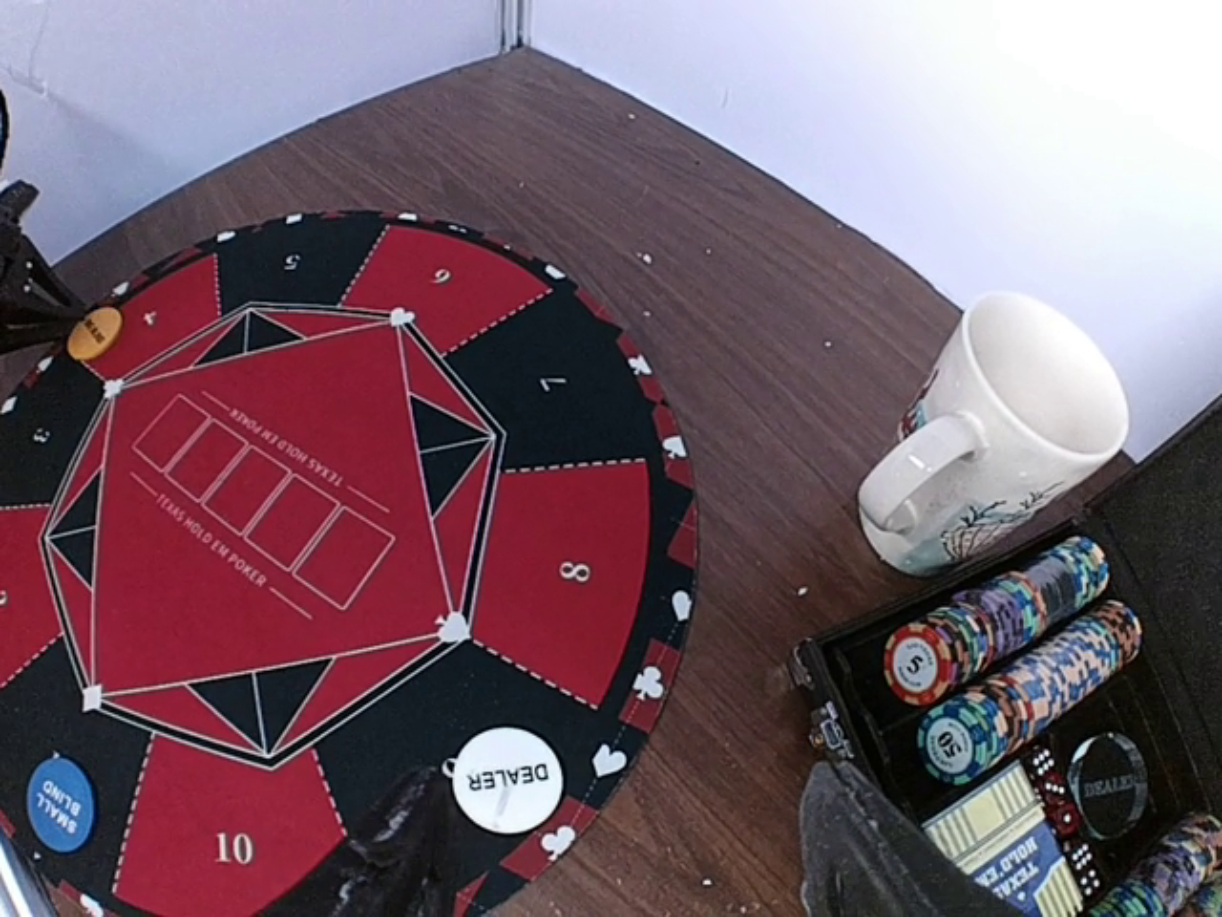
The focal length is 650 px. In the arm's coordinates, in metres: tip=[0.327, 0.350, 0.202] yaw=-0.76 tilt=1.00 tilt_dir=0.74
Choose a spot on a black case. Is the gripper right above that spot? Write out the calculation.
Black case: at (1156, 524)
Where the gripper would land: (584, 825)
Error right in the image: about 0.320 m
Error up in the image: about 0.114 m
Image right, in the arm's axes = (cos(yaw), sin(yaw)) = (cos(-0.76), sin(-0.76)) = (0.725, -0.689)
Image up, in the arm's axes = (-sin(yaw), cos(yaw)) = (0.689, 0.725)
Move = error right * image right + error up * image up = 0.320 * (0.725, -0.689) + 0.114 * (0.689, 0.725) = (0.311, -0.138) m
Goal = tip + move = (0.327, 0.350) + (0.311, -0.138) = (0.638, 0.212) m
Distance to move = sqrt(0.311^2 + (-0.138)^2) = 0.340 m
Lined up (within 0.02 m)? 0.340 >= 0.02, so no
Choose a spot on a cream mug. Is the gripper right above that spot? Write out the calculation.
Cream mug: at (965, 491)
Where the gripper would land: (584, 825)
Error right in the image: about 0.159 m
Error up in the image: about 0.119 m
Image right, in the arm's axes = (cos(yaw), sin(yaw)) = (cos(-0.76), sin(-0.76)) = (0.725, -0.689)
Image up, in the arm's axes = (-sin(yaw), cos(yaw)) = (0.689, 0.725)
Move = error right * image right + error up * image up = 0.159 * (0.725, -0.689) + 0.119 * (0.689, 0.725) = (0.197, -0.023) m
Goal = tip + move = (0.327, 0.350) + (0.197, -0.023) = (0.524, 0.327) m
Distance to move = sqrt(0.197^2 + (-0.023)^2) = 0.198 m
Lined up (within 0.02 m)? 0.198 >= 0.02, so no
